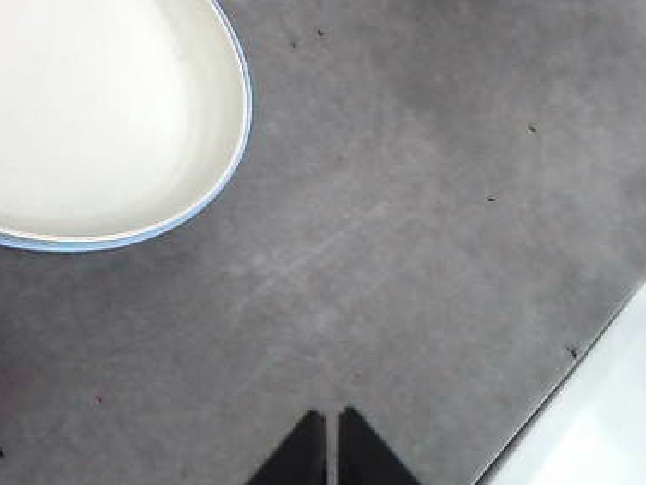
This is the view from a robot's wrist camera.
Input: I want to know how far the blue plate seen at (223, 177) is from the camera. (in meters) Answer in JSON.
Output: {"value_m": 0.380}
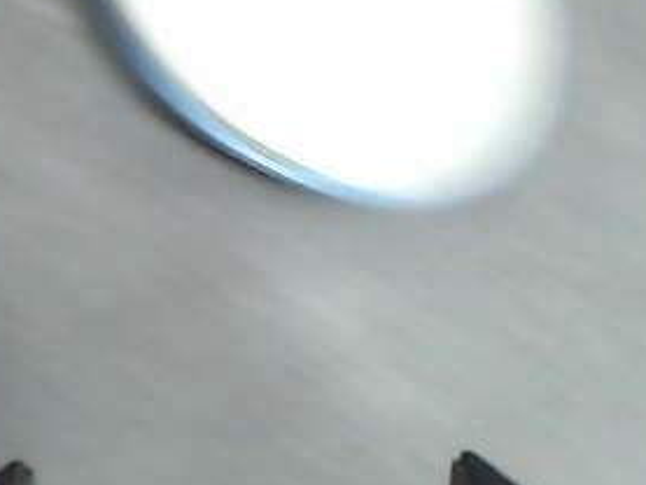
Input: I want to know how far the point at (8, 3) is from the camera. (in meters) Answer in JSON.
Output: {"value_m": 0.371}
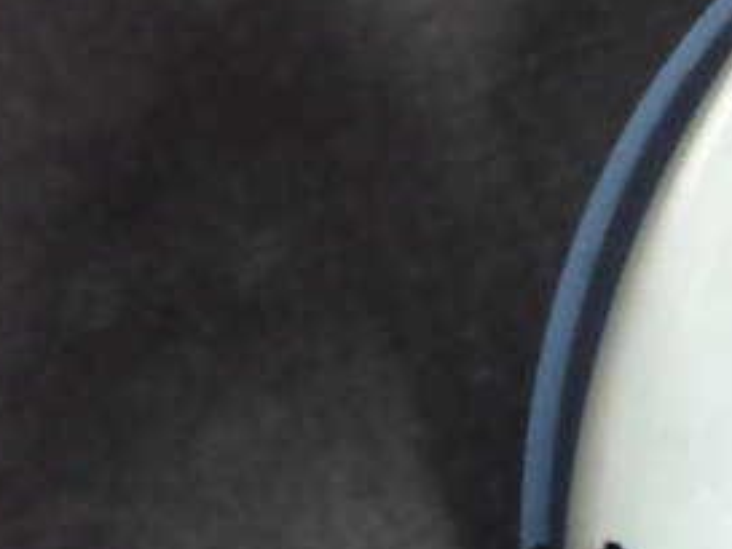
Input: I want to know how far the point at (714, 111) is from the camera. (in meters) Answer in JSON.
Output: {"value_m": 0.113}
